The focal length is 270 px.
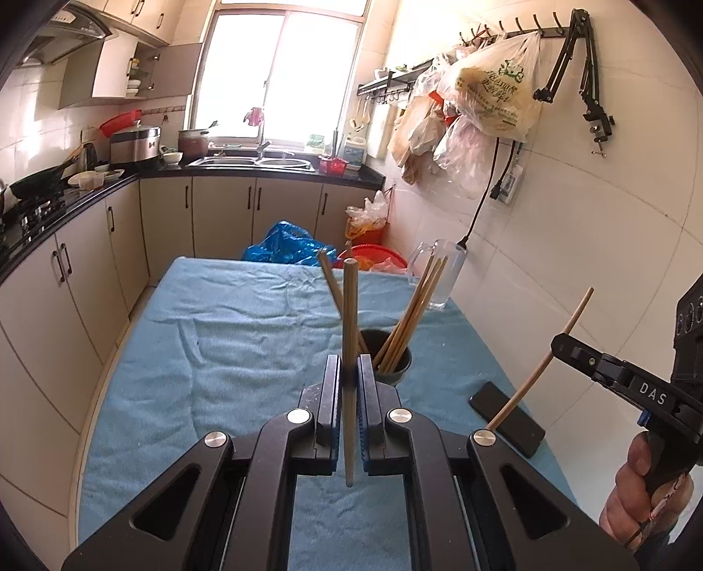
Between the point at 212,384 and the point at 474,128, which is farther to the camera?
the point at 474,128

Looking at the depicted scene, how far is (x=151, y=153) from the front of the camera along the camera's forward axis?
1.081 meters

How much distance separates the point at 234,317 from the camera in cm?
45.7

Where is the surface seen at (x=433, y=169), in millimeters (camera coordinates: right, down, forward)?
(329, -485, 948)

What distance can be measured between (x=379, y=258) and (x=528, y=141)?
730 millimetres

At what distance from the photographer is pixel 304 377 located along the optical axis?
0.387m

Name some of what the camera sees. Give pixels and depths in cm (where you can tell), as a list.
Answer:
- dark cup (404, 364): 33.5 cm
- blue towel (219, 343): 39.8 cm
- wooden chopstick (350, 307): 11.1 cm
- black phone (524, 428): 35.3 cm
- glass mug (450, 276)

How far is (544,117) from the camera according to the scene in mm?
448

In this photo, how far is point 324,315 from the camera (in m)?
0.522

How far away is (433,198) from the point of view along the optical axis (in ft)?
3.253

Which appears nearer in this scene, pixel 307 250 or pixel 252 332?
pixel 252 332

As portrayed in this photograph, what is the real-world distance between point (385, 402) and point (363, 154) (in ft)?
6.261

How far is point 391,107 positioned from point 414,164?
22.74 inches

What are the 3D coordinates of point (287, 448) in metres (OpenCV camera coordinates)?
(-0.017, 0.042, 0.063)

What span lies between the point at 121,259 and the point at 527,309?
173.5 centimetres

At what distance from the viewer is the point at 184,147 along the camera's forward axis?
51.81 inches

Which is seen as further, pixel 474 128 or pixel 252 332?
pixel 474 128

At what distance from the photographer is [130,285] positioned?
117.4 cm
